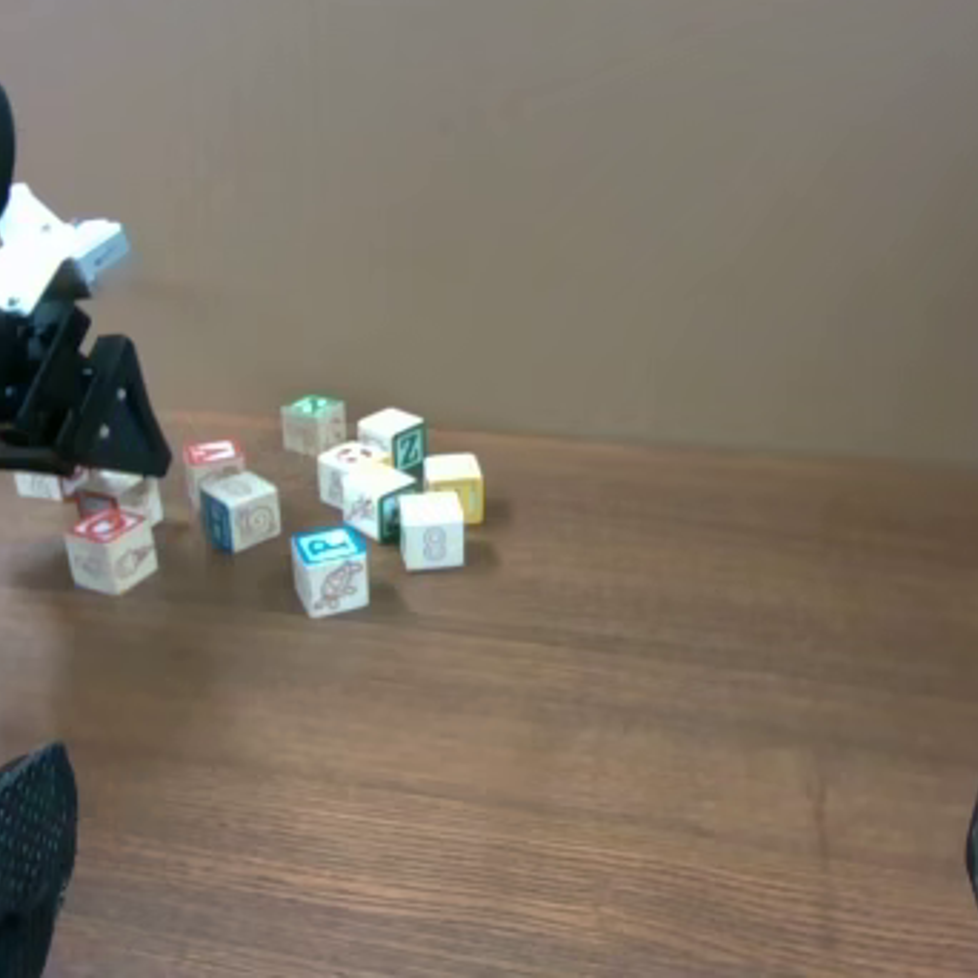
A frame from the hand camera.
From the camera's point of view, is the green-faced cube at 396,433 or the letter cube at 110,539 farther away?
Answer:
green-faced cube
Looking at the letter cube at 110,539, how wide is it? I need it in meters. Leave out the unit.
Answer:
0.040
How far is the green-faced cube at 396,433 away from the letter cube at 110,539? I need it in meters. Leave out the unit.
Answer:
0.172
